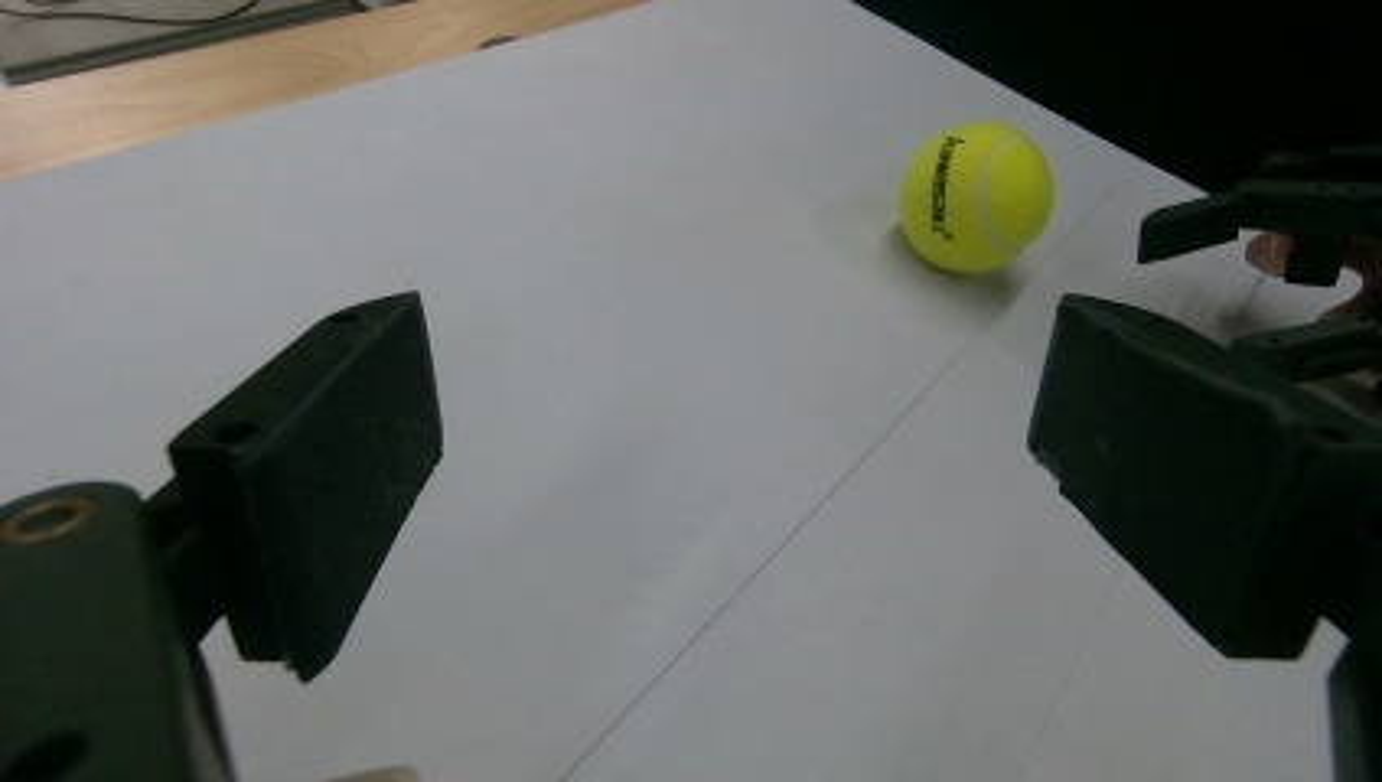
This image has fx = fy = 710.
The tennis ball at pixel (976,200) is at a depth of 29.9 cm.
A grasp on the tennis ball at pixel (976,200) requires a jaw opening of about 6.2 cm.
